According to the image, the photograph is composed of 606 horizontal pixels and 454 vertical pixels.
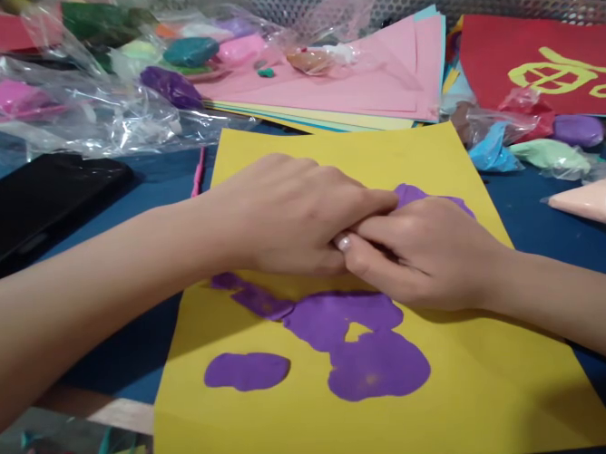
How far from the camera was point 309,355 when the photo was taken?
15.0cm

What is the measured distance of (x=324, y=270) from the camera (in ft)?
0.463

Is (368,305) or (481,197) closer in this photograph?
(368,305)

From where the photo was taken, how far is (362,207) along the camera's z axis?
0.457ft

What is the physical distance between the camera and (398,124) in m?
0.276

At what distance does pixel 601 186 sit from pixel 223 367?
0.289 meters

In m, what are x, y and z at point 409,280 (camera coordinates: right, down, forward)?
(0.047, 0.031, 0.121)

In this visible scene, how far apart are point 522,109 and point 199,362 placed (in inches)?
14.03

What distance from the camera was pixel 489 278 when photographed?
127mm

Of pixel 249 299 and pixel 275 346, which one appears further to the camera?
pixel 249 299

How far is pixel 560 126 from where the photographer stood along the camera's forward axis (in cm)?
24.4

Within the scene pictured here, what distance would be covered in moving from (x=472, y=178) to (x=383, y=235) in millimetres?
135

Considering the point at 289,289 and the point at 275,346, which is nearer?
the point at 275,346

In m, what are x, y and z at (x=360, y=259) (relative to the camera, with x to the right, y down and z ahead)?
(0.026, 0.020, 0.129)

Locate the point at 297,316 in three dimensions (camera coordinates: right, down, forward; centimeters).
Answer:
(-0.2, 6.7, 16.3)

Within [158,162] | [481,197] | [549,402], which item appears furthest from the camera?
[158,162]

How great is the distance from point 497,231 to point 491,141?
10.8 centimetres

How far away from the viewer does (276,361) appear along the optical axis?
14.9 centimetres

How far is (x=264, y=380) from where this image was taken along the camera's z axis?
144 millimetres

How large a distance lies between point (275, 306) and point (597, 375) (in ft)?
0.567

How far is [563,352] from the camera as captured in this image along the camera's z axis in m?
0.135

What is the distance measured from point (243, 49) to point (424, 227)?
0.410 m

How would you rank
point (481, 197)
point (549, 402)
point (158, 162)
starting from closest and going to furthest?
1. point (549, 402)
2. point (481, 197)
3. point (158, 162)
